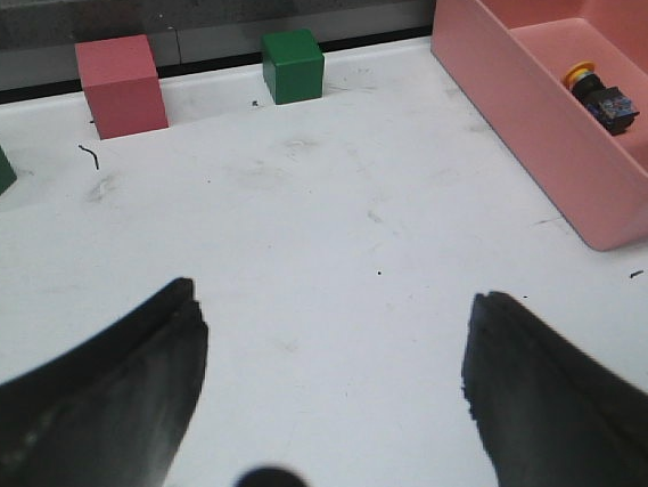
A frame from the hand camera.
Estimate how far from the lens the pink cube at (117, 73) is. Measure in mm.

roughly 463mm

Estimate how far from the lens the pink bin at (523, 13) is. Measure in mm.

roughly 647mm

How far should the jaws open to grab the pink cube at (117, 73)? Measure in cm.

roughly 5.7cm

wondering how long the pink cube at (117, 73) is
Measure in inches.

roughly 3.3in

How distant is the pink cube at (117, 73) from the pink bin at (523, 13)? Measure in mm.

roughly 446mm

